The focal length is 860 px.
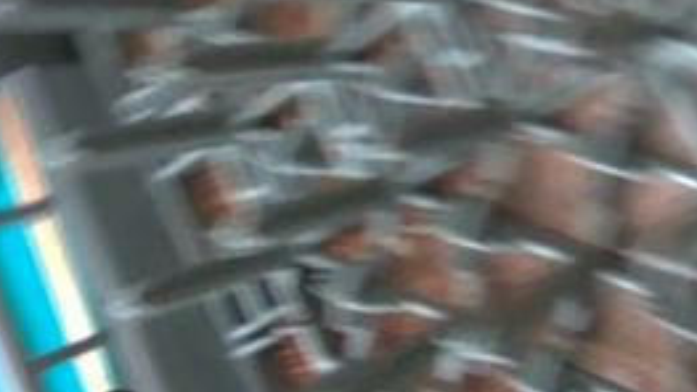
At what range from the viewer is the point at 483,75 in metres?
0.285

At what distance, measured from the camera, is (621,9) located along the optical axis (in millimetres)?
253

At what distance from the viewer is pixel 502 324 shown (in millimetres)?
302

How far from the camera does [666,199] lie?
25.8cm

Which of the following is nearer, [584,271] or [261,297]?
[584,271]

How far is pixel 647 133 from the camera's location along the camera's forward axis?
25.8 cm

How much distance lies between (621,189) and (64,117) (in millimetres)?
216

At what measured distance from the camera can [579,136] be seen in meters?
0.270

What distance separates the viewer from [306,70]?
299 millimetres

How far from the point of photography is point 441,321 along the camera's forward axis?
31.6 cm

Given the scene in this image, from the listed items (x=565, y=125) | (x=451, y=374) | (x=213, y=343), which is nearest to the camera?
(x=565, y=125)

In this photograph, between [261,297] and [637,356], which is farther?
[261,297]

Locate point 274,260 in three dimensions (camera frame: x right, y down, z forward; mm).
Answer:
(-25, 23, 323)

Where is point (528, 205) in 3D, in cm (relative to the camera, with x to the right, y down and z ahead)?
(6.2, 0.3, 28.8)

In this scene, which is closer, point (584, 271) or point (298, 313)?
point (584, 271)

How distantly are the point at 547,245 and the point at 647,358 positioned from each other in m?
0.049

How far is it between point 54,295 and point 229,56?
0.218 meters

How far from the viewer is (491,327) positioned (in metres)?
0.304

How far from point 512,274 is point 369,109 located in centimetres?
7.9

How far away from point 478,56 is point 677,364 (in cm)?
12.0

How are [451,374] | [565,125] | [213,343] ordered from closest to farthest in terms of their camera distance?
1. [565,125]
2. [451,374]
3. [213,343]

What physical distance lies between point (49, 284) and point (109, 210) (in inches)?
4.51

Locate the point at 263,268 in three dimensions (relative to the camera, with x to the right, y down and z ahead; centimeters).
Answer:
(-2.8, 2.5, 31.7)
